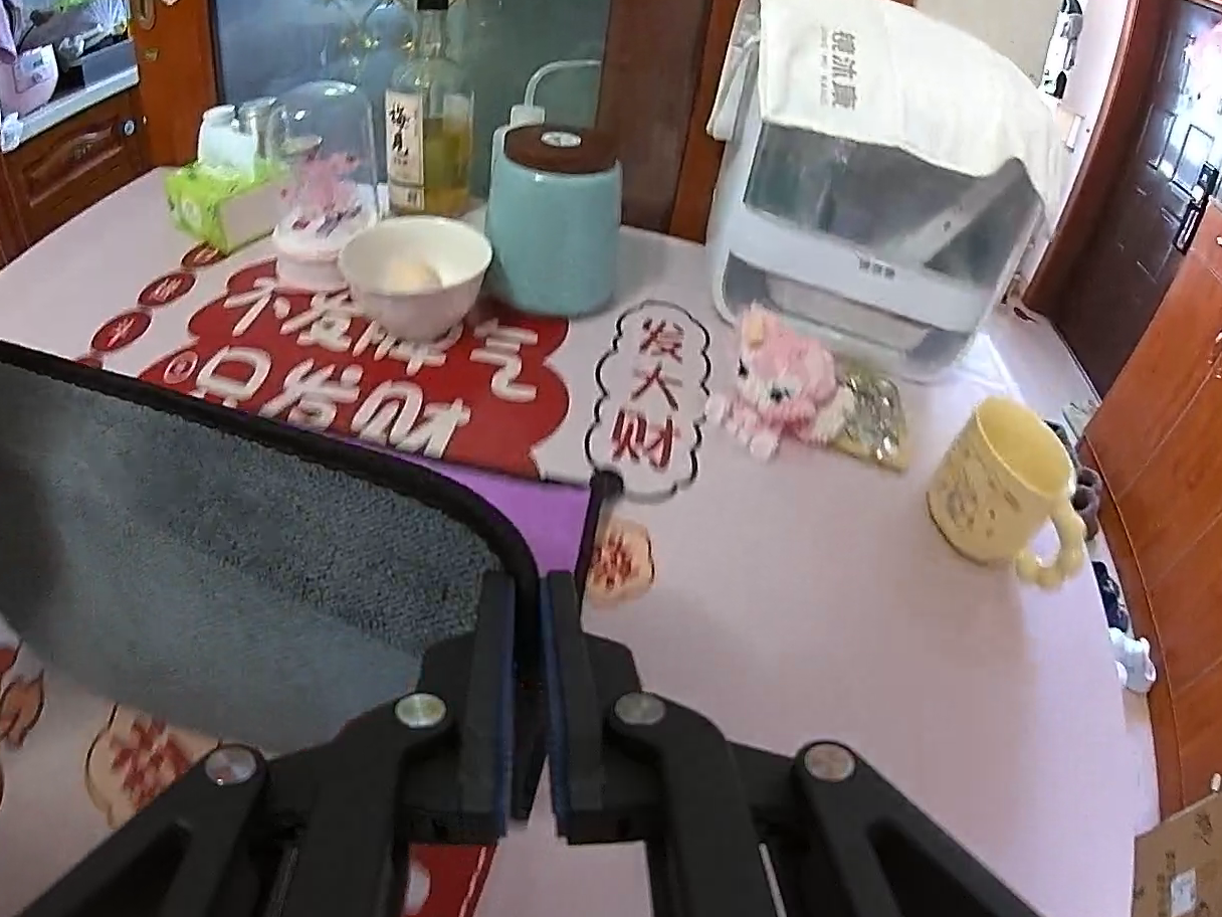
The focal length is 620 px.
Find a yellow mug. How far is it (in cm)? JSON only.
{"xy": [1004, 478], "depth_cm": 29.5}
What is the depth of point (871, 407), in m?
0.434
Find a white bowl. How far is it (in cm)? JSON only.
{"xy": [457, 250], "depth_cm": 46.2}
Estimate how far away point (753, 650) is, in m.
0.297
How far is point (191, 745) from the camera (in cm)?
23.4
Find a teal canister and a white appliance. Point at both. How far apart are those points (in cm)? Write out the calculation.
Teal canister: pixel (558, 178), depth ≈ 41.1 cm
White appliance: pixel (886, 250), depth ≈ 40.1 cm
Offset across the image ≈ 25.9 cm
Depth offset = 41.1 - 40.1 = 1.0 cm
Distance = sqrt(offset across the image^2 + depth offset^2) = sqrt(25.9^2 + 1.0^2) = 25.9 cm
